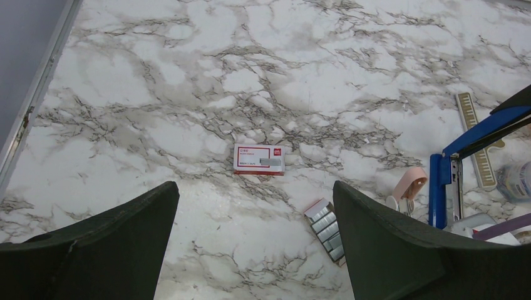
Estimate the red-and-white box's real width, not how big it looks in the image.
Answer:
3.9cm
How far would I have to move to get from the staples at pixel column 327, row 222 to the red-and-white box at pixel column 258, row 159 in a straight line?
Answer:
12.4cm
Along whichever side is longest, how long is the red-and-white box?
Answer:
6.6cm
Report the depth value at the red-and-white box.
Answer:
35.9cm
